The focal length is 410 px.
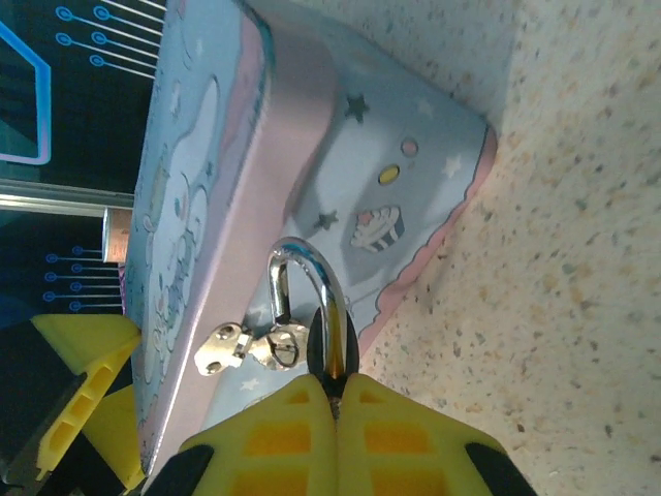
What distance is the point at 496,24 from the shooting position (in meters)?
0.120

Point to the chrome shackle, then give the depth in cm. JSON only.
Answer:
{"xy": [311, 262], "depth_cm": 9.2}

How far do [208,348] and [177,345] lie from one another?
0.037ft

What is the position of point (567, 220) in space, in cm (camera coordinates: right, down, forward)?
(5.8, -0.8, 10.0)

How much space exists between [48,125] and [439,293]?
73.9 centimetres

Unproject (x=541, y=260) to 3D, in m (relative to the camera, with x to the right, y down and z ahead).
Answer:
(0.055, 0.002, 0.105)

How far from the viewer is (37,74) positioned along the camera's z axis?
564 millimetres

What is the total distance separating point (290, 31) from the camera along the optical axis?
83 millimetres

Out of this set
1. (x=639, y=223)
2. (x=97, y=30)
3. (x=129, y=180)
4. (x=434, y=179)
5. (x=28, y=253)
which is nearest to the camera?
(x=639, y=223)

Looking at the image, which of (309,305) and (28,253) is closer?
(309,305)

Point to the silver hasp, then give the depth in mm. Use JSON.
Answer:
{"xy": [223, 346], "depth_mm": 119}

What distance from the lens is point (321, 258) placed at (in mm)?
93

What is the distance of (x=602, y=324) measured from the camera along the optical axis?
3.62 inches

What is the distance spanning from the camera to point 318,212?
0.100 meters

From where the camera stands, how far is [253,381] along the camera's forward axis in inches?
5.53

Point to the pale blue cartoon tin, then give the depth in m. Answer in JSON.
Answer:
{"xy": [392, 155], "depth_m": 0.099}

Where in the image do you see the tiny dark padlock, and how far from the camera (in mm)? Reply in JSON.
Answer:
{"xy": [349, 352], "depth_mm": 93}

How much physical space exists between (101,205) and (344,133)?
83.7 centimetres

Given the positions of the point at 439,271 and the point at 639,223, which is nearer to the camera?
the point at 639,223

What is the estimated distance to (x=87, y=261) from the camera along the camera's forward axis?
0.758m

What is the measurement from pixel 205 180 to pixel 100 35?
0.574 metres
